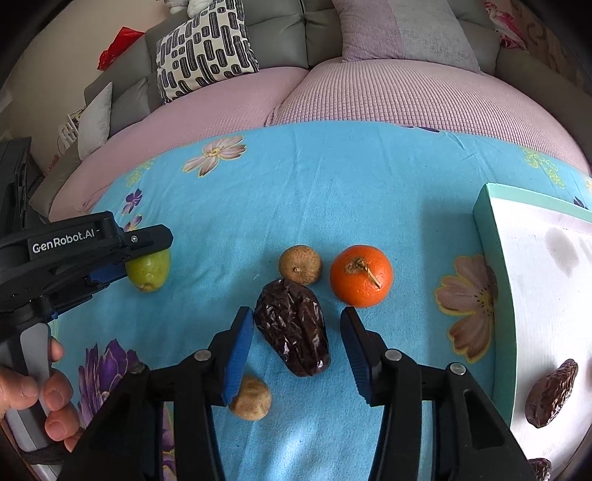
**In three-dimensional space, how far apart are the surface at <286, 286> and the surface at <409, 145>? A rough figure will do.**
Estimated: 188 mm.

**how far away is the surface at <409, 251> from the camera in this shot
A rough figure will do.**
Its depth is about 137 mm.

**Tell me the distance between the camera and the surface at <252, 318>. A rough figure will do.**
The surface at <252, 318> sits about 114 mm away.

**How much distance separates the camera from the surface at <286, 286>? A rough figure will do.**
Depth: 116 mm.

**What's the distance to the surface at <409, 145> from the camera position? A rough figure will do.**
I'd estimate 188 mm.

